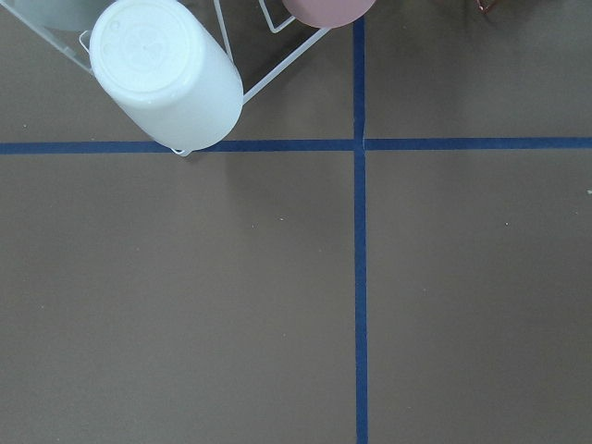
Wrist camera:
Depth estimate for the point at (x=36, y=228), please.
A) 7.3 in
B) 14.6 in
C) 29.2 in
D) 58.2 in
B

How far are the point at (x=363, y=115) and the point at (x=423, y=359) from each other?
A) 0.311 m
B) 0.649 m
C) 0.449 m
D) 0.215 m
D

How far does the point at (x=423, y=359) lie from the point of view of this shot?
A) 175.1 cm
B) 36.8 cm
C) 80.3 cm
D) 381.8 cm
B

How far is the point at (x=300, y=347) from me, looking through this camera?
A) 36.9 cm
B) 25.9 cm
A

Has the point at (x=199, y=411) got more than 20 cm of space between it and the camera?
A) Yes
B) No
A

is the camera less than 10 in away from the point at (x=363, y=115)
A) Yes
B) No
B

